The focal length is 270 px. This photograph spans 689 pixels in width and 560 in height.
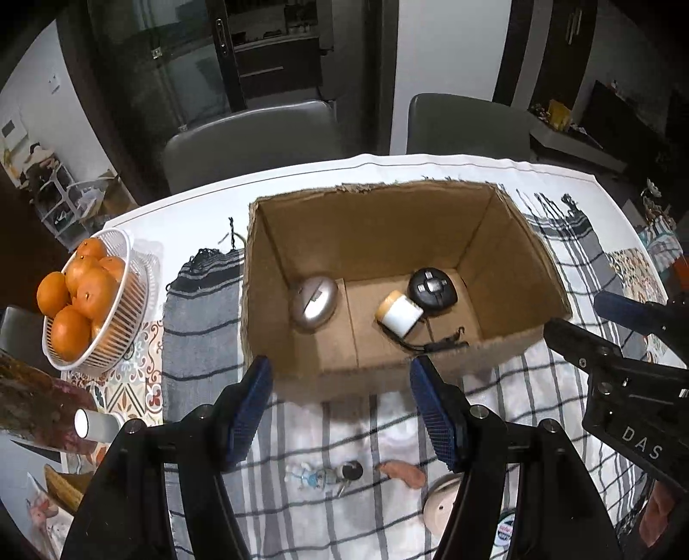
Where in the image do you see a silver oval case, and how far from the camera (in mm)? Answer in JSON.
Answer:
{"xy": [313, 303], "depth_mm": 276}

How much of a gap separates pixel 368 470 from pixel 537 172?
27.77 inches

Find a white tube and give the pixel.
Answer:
(97, 424)

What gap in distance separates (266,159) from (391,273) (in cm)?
34.6

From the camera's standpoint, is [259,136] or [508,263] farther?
[259,136]

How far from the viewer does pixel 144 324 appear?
0.31m

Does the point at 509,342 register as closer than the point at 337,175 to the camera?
Yes

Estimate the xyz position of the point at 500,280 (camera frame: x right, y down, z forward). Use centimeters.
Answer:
(16.5, -1.3, 23.9)

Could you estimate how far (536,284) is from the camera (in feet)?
0.60

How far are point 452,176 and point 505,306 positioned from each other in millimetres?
318

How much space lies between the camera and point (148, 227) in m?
0.41

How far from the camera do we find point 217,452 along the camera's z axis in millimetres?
62

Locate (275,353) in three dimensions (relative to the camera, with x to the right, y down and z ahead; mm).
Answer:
(-52, 48, 201)

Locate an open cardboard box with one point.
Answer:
[301, 379]

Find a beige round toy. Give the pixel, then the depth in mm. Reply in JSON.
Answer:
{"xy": [441, 504], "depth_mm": 177}

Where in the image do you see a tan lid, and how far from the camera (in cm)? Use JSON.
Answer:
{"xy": [387, 303], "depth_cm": 26.9}

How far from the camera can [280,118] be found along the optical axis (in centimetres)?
41.2

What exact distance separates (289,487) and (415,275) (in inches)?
10.63

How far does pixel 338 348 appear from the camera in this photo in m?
0.28

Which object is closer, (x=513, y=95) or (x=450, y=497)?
(x=450, y=497)

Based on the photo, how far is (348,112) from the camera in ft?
4.19

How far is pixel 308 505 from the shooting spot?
0.21 meters

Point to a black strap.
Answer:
[439, 345]
